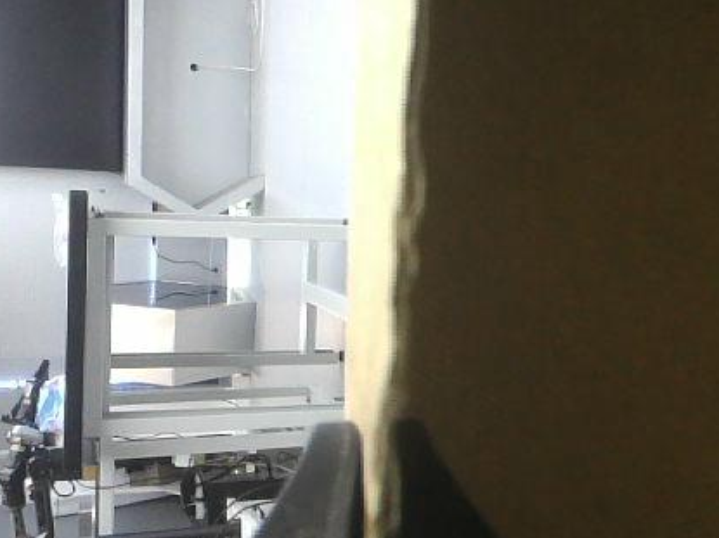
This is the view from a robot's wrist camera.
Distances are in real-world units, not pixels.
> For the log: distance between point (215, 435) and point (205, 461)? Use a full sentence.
The distance separating point (215, 435) and point (205, 461) is roughly 0.33 metres.
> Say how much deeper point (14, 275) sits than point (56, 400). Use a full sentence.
The extra depth of point (14, 275) over point (56, 400) is 1.94 metres.
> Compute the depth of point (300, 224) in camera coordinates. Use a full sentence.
Looking through the camera, point (300, 224) is about 2.60 metres away.
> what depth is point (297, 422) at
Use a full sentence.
The camera is separated from point (297, 422) by 2.55 metres.
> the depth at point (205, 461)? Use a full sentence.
The distance between the lens and point (205, 461) is 2.74 metres.
